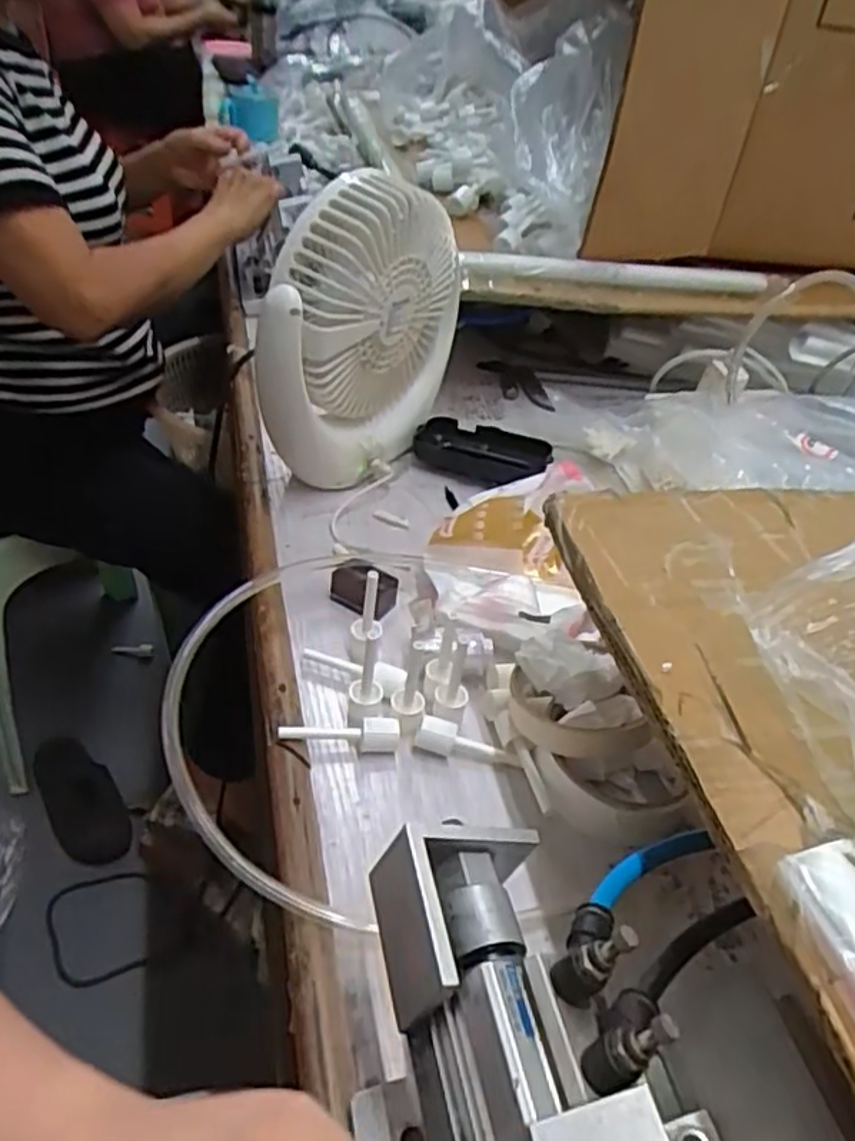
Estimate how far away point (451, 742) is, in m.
0.438
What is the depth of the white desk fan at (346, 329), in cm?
59.6
